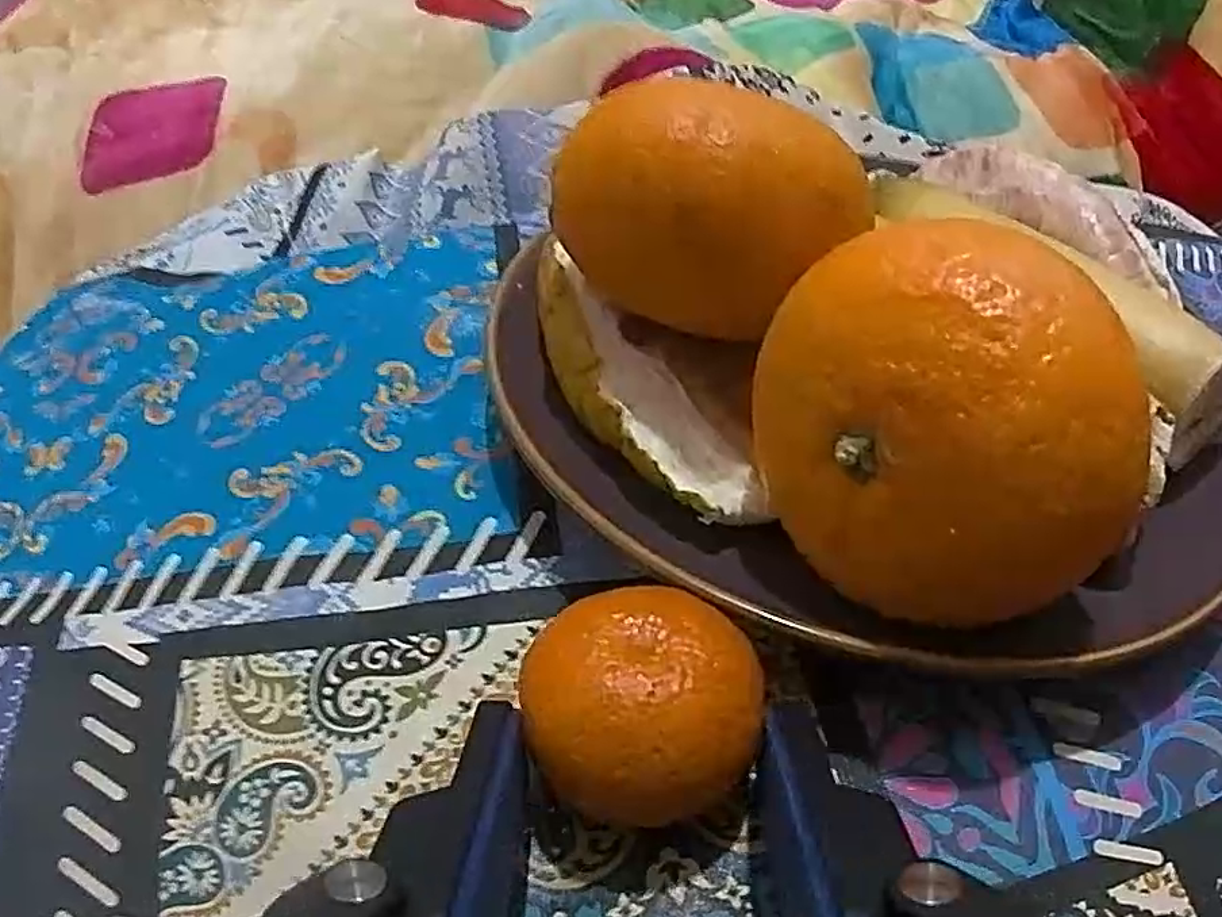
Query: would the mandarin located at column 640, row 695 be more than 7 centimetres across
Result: no
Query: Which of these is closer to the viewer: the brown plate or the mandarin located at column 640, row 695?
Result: the mandarin
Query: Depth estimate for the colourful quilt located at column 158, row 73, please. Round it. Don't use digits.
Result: forty-one centimetres
